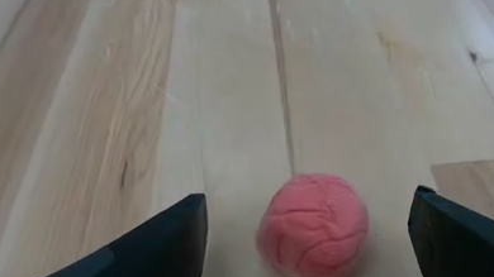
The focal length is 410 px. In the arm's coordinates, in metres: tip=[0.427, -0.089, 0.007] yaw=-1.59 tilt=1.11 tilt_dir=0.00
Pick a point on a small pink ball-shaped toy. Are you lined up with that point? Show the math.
Small pink ball-shaped toy: pixel (314, 229)
Going straight down, the gripper lands at: (305, 209)
Error right in the picture: about 0.001 m
Error up in the picture: about -0.010 m
Picture right, in the arm's axes = (cos(yaw), sin(yaw)) = (cos(-1.59), sin(-1.59)) = (-0.019, -1.000)
Picture up, in the arm's axes = (-sin(yaw), cos(yaw)) = (1.000, -0.019)
Move = error right * picture right + error up * picture up = 0.001 * (-0.019, -1.000) + (-0.010) * (1.000, -0.019) = (-0.010, -0.001) m
New position = tip + move = (0.427, -0.089) + (-0.010, -0.001) = (0.417, -0.090) m
Length of the move = sqrt((-0.010)^2 + (-0.001)^2) = 0.010 m
Lined up (within 0.02 m)? 0.010 < 0.02, so yes
